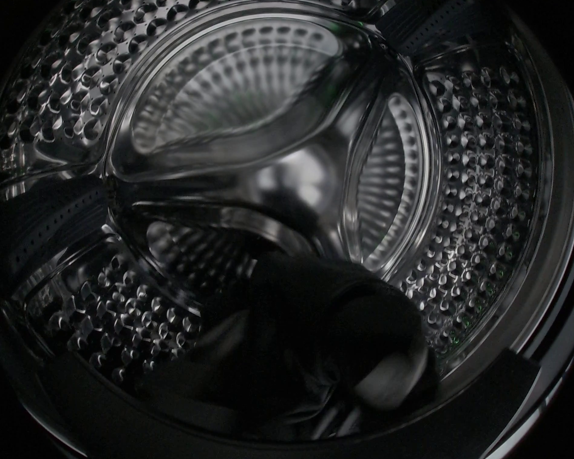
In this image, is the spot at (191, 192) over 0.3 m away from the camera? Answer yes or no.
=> no
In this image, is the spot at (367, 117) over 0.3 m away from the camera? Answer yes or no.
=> no
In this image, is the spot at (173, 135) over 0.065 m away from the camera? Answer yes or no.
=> yes
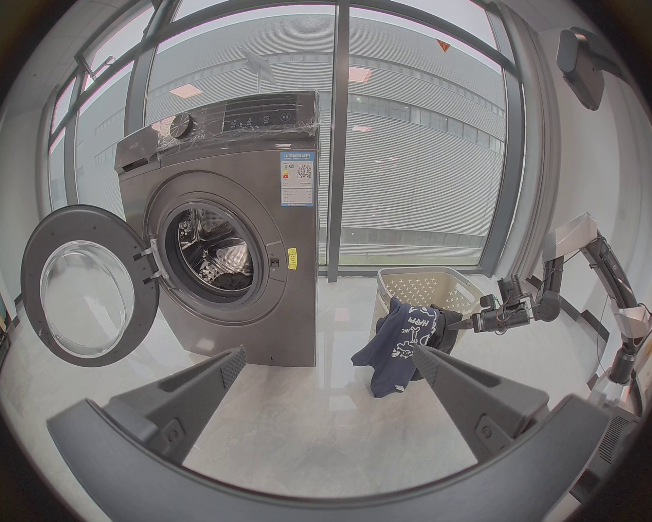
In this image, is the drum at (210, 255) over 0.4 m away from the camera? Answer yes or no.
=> yes
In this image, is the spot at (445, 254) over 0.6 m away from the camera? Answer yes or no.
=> yes
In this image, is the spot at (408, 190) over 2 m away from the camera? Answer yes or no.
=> no
